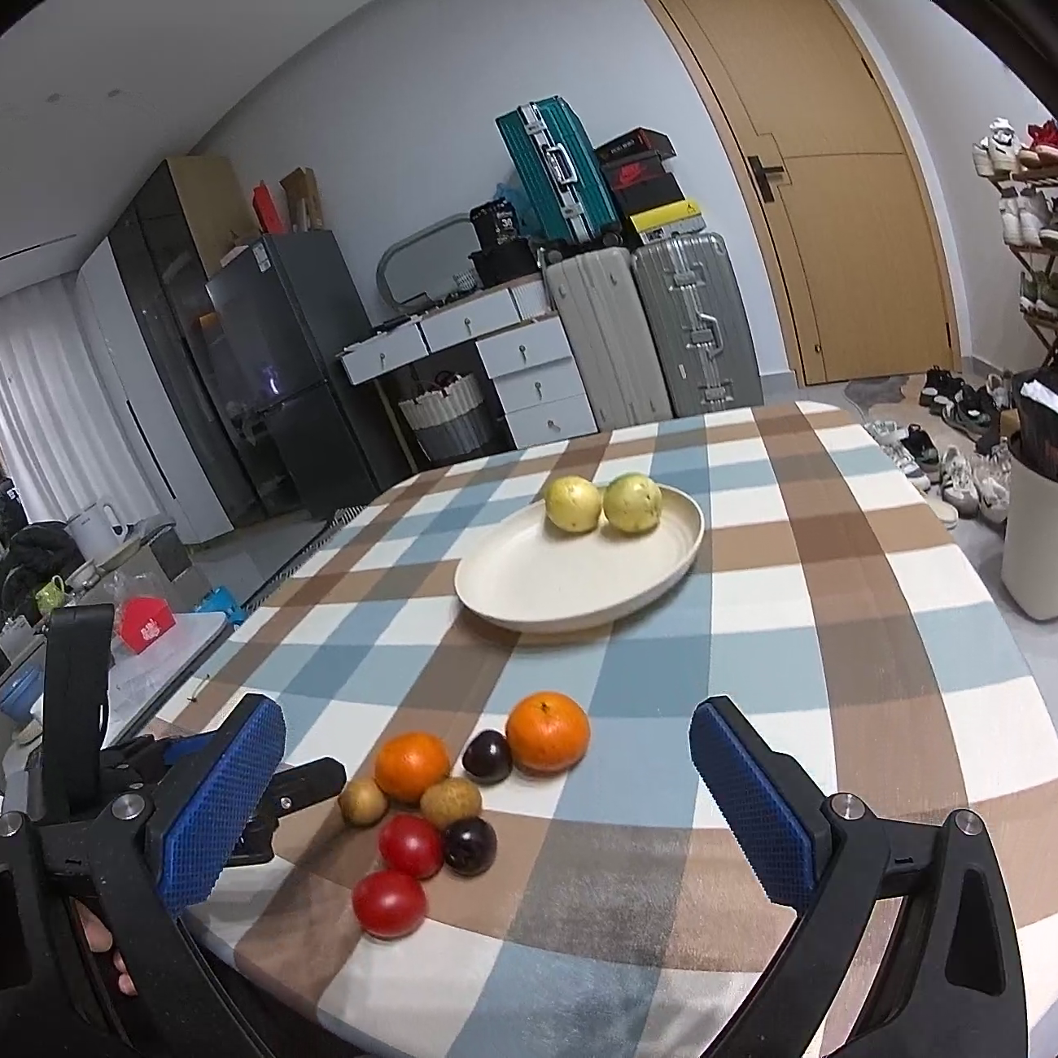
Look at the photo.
If the gripper fingers can only open to 0.08 m, is the yellow fruit at x=633, y=501 too wide to fit between them? Reply YES or NO.

NO

In camera-relative terms, what left/right, up/down and forward/back movement carries the yellow fruit at x=633, y=501 to the position of the white plate at x=529, y=578? Answer in metres.

0.080 m to the left, then 0.060 m down, then 0.026 m forward

